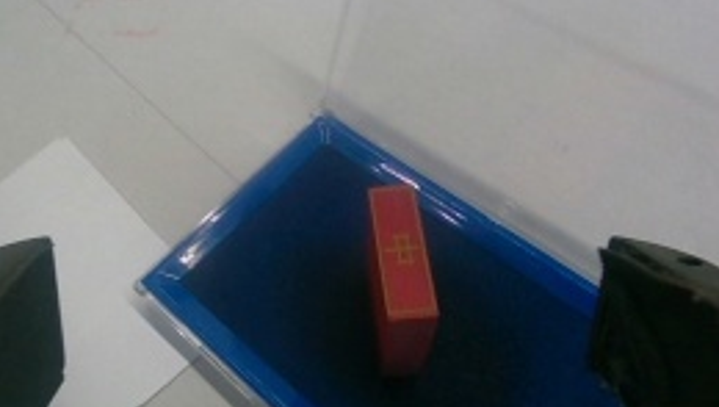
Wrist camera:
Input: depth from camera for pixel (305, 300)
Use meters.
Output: The depth is 0.170 metres.
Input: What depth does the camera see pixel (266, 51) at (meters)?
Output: About 0.243 metres from the camera.
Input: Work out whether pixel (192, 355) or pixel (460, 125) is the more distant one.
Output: I think pixel (460, 125).
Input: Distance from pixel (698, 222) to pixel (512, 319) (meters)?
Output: Approximately 0.075 metres.
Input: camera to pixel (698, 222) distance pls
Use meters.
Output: The camera is 0.201 metres from pixel (698, 222).
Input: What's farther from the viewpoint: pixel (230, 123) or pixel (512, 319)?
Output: Pixel (230, 123) is the more distant one.
